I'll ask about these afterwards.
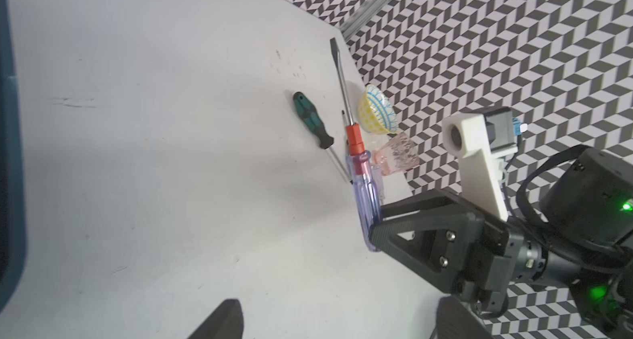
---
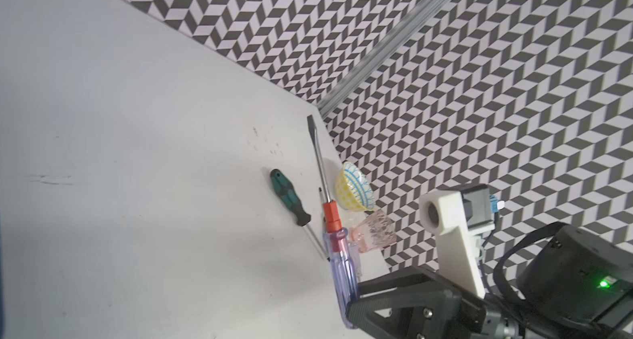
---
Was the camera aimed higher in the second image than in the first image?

yes

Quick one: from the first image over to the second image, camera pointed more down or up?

up

